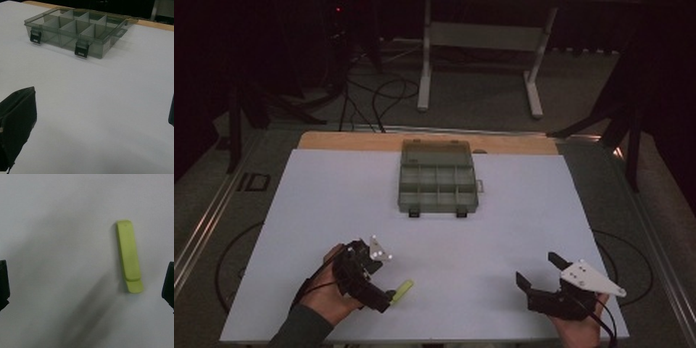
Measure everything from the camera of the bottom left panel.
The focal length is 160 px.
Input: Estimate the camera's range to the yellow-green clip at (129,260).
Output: 13.7 centimeters.
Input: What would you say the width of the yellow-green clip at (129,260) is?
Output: 1.5 centimeters.
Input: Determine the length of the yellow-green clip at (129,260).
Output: 6.5 centimeters.
